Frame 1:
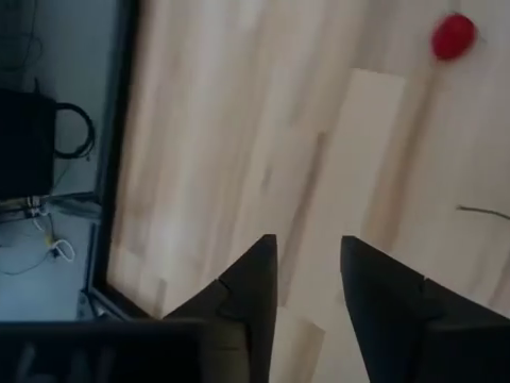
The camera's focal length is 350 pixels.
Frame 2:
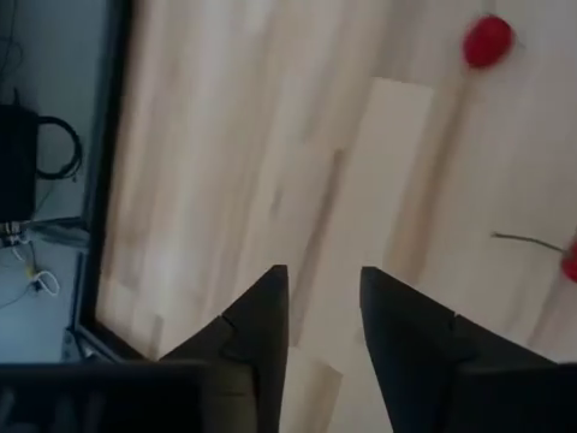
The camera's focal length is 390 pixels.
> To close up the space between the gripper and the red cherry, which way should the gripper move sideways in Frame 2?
right
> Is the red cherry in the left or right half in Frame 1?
right
